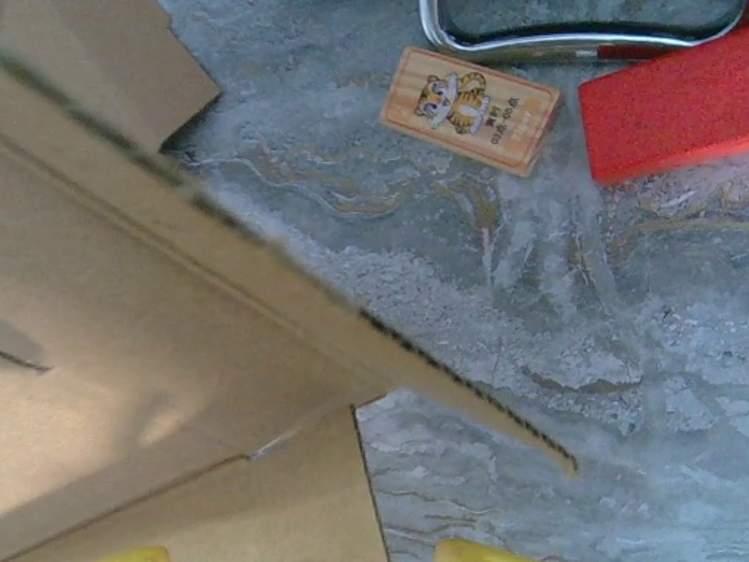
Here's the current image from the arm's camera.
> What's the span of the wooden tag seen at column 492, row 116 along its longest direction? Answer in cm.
6.0
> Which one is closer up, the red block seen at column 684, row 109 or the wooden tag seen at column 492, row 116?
red block
